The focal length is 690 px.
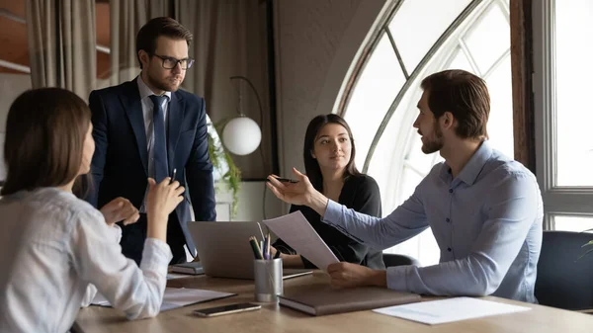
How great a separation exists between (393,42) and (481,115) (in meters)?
2.15

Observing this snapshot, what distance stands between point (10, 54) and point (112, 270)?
3.62 meters

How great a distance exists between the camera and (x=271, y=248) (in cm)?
212

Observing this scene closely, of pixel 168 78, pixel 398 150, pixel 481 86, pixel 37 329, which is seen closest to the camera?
pixel 37 329

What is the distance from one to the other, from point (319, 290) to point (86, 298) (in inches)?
23.5

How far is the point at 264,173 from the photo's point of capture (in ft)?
17.3

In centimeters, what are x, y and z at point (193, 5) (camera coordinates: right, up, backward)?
(-77, 121, -514)

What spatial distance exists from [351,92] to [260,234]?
7.82ft

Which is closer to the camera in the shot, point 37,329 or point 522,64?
point 37,329

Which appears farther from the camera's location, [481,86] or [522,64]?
[522,64]

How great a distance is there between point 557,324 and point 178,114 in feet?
6.25

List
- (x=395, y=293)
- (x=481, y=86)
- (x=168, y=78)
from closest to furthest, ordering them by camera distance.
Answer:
(x=395, y=293)
(x=481, y=86)
(x=168, y=78)

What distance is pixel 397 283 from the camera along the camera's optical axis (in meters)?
1.76

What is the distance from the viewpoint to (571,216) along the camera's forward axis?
273 cm

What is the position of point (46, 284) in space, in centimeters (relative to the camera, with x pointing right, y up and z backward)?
(-51, -24, -140)

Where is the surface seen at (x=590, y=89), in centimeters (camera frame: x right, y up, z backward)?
(118, 31, -277)

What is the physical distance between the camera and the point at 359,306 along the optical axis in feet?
5.11

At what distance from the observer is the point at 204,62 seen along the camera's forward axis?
5.18 meters

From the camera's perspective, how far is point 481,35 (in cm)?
415

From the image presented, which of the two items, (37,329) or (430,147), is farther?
(430,147)

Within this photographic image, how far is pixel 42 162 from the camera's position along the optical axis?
1432 mm

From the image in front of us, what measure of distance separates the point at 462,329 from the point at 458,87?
2.85 feet

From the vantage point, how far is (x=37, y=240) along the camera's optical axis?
140 centimetres
